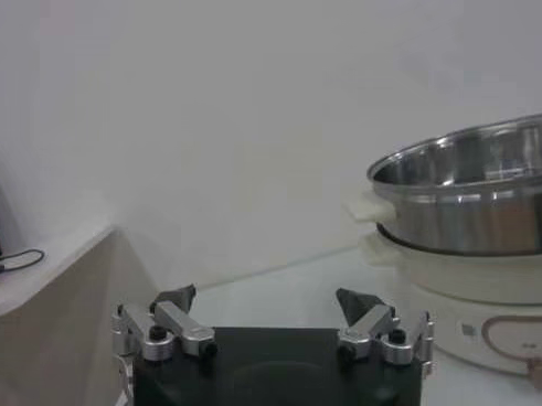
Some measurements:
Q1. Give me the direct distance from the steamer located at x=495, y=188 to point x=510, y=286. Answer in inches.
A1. 4.1

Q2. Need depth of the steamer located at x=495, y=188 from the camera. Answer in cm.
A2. 33.5

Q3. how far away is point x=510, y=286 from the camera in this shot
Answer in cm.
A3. 36.5

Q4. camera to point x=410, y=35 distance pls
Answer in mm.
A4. 713

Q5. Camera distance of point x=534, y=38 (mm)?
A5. 715

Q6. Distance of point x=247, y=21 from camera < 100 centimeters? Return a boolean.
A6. true

